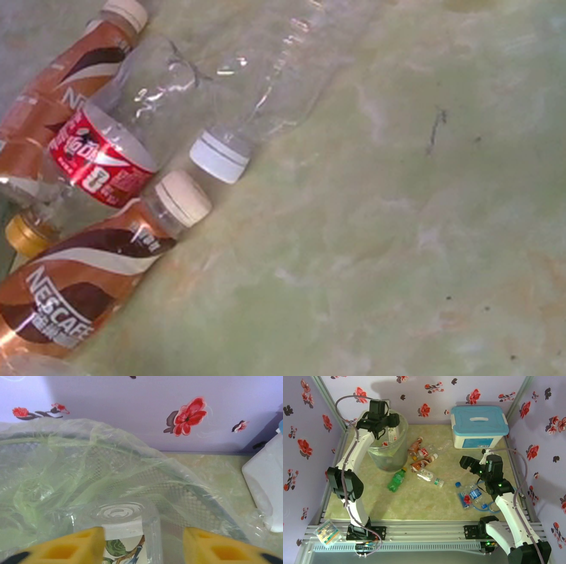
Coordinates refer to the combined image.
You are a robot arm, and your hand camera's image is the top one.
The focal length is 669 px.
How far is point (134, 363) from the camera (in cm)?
37.3
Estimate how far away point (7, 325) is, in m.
0.354
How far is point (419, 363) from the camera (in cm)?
29.3
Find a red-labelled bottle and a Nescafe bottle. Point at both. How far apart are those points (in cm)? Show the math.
Red-labelled bottle: pixel (96, 157), depth ≈ 38.7 cm
Nescafe bottle: pixel (62, 298), depth ≈ 35.5 cm
Gap in the image plane ≈ 7.3 cm
Depth gap = 38.7 - 35.5 = 3.2 cm
Straight-line distance = √(gap in the image plane² + depth gap²) = √(7.3² + 3.2²) = 8.0 cm
